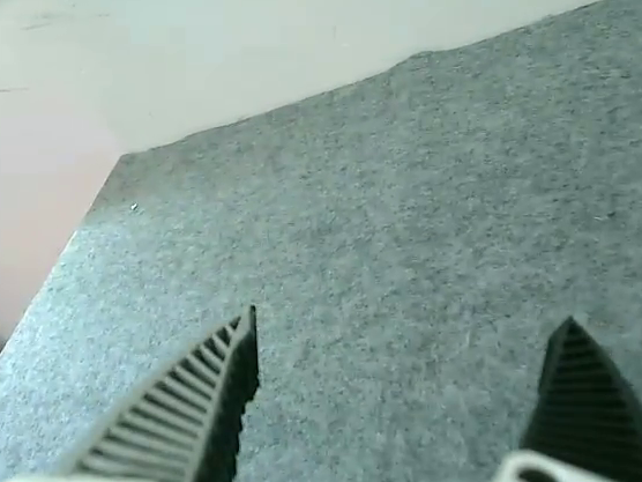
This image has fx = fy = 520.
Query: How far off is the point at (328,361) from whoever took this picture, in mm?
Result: 300 mm
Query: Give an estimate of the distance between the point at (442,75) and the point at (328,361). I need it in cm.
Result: 27.0 cm
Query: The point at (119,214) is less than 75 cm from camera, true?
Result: yep
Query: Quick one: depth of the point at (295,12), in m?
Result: 0.463 m
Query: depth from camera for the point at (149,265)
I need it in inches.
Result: 17.2 in
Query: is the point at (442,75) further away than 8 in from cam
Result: yep
